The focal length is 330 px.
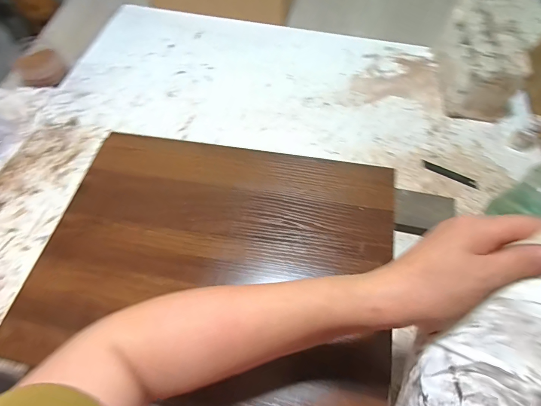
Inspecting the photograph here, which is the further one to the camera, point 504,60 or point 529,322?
point 504,60

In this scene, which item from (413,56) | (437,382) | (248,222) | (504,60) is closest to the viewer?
(437,382)

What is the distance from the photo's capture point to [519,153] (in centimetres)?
64.1

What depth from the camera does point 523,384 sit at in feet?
0.698

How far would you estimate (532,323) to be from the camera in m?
0.214

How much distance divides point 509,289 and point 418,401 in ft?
0.341

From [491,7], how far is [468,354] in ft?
2.344

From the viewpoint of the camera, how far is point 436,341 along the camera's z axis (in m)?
0.240

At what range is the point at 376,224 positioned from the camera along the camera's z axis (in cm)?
41.4

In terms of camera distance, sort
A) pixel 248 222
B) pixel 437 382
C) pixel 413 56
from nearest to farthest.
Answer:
pixel 437 382 < pixel 248 222 < pixel 413 56

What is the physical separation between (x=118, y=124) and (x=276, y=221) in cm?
47.5

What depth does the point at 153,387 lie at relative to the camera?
220 mm

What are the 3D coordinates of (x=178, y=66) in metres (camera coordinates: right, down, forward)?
(-0.216, -0.317, 0.794)

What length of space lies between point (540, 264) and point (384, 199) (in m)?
0.229

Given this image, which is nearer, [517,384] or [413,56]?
[517,384]

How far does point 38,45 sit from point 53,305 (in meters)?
0.758

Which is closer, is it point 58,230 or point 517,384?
point 517,384

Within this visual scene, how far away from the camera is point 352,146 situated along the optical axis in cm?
65.8

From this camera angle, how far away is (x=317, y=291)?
9.08 inches

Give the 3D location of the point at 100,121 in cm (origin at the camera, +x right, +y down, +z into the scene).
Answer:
(-36.4, -17.1, 71.1)

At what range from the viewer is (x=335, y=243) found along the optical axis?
0.403 meters

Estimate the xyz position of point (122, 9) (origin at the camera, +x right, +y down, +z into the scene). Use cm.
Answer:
(-38.7, -50.1, 89.0)

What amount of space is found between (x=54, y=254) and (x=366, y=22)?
2.871ft
